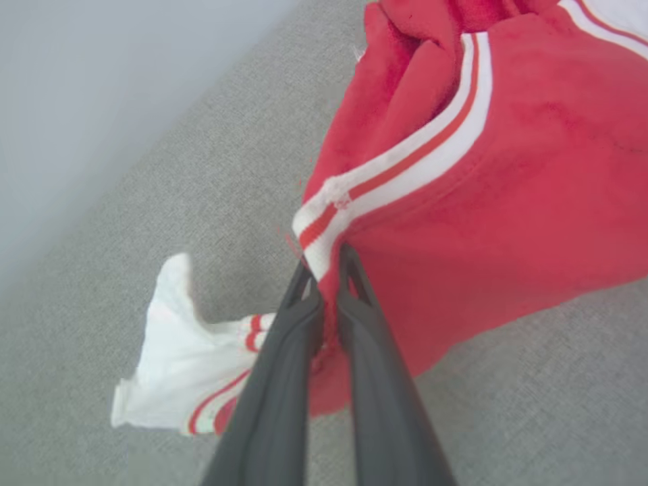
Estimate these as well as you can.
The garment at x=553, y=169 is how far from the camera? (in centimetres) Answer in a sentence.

That's 16.5 cm.

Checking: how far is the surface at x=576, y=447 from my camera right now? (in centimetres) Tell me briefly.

Close to 14.9 cm.

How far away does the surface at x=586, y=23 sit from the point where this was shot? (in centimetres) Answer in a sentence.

I'd say 18.7 cm.

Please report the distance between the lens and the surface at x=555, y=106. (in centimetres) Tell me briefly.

Roughly 16.6 cm.

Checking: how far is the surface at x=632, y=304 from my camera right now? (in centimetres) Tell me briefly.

Close to 15.7 cm.

